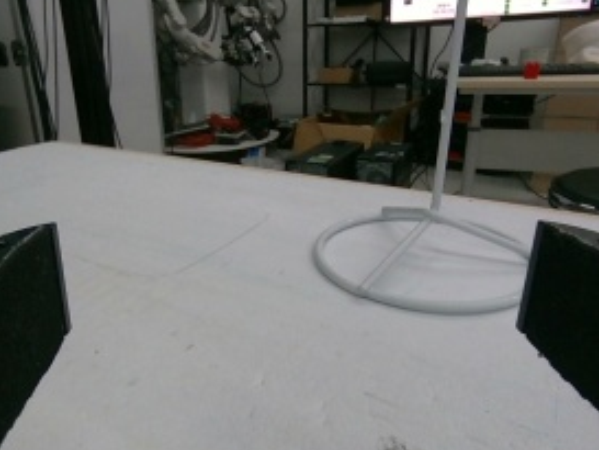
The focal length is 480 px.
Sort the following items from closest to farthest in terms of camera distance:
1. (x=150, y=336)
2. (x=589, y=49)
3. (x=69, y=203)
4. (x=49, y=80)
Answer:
(x=150, y=336)
(x=69, y=203)
(x=49, y=80)
(x=589, y=49)

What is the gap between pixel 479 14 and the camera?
1.59 m

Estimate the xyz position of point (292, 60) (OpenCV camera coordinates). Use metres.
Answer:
(-0.059, -1.224, 3.551)

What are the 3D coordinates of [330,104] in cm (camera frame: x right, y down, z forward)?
(20.8, -87.1, 348.1)

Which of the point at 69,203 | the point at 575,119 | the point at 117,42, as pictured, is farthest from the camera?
the point at 117,42

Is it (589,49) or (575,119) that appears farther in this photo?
(575,119)

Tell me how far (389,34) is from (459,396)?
3236 mm

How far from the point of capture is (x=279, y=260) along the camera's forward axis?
0.31 metres

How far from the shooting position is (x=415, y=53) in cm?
294.5

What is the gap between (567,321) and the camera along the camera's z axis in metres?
0.09

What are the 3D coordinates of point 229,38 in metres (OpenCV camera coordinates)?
(-0.464, -1.220, 3.068)

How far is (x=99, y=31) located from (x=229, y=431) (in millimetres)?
1448

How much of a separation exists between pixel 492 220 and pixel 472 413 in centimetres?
21.2

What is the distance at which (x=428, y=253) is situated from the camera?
0.32m

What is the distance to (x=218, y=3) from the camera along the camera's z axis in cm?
304.1

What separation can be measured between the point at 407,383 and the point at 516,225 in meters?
0.21

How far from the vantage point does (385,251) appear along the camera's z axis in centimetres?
32.5

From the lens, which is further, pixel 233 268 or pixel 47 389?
pixel 233 268

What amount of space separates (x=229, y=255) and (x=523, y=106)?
2.14m

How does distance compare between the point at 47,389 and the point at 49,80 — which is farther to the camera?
the point at 49,80

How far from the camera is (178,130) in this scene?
302.6 cm

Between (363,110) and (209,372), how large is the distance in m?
3.23

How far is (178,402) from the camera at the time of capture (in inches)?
7.49
